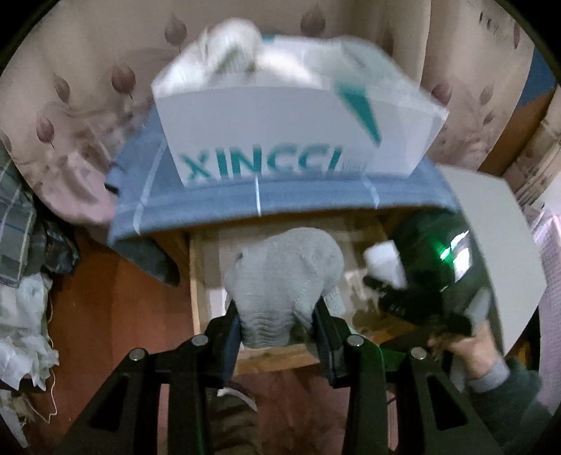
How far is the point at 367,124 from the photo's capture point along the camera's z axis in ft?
0.550

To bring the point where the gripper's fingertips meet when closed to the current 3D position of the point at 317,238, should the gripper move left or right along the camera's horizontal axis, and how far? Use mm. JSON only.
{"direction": "right", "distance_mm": 24}

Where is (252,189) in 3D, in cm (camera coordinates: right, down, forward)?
(-2.4, -5.0, 20.7)

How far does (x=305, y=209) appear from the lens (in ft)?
0.667

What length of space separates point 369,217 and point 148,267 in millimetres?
434

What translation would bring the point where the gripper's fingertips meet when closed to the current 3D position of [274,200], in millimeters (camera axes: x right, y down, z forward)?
(-3, -73, 71)

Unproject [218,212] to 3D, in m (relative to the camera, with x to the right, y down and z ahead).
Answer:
(-0.054, -0.026, 0.194)

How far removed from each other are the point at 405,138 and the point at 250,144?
6.44 inches

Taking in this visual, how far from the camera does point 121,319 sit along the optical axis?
560mm

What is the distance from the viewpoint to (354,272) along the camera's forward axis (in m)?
0.421

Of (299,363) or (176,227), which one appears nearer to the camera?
(176,227)

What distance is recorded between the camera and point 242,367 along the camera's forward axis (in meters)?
0.225

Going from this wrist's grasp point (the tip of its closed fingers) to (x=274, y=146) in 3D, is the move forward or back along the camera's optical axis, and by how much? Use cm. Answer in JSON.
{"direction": "forward", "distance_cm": 5.6}

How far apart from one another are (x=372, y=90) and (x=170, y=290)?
70.8 cm

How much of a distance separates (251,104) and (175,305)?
63.4cm

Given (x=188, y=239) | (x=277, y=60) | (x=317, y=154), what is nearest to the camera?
(x=277, y=60)

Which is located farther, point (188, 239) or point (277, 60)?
point (188, 239)

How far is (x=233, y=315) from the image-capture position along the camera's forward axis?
98 mm

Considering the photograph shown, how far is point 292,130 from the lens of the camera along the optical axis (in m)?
0.171

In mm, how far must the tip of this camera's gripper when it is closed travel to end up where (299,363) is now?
165

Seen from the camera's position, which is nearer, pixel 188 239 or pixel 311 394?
pixel 188 239

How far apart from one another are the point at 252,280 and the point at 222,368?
2.04 inches

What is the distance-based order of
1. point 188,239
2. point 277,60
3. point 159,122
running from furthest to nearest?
point 188,239 → point 159,122 → point 277,60

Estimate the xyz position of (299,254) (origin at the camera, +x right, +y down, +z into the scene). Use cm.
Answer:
(1.3, 0.7, 11.8)

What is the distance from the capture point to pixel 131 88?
319 mm

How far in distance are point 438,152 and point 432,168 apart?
343 mm

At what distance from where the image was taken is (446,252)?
6.13 inches
